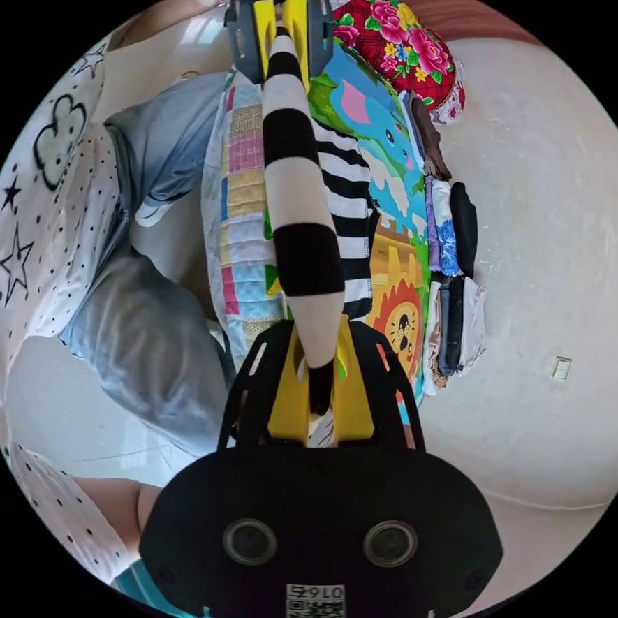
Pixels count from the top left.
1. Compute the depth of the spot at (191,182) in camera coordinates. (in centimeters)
About 73.7 cm.
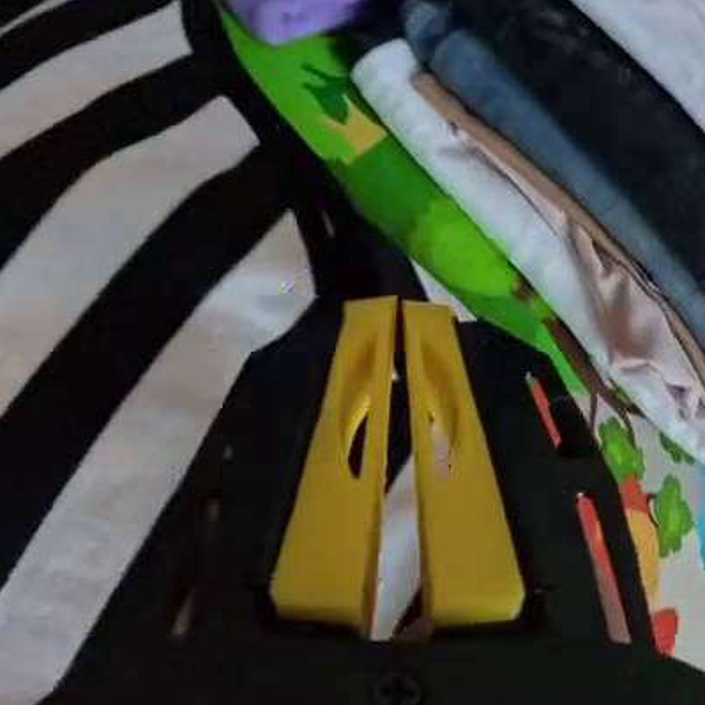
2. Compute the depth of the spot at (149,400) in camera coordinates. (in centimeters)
About 22.5 cm.
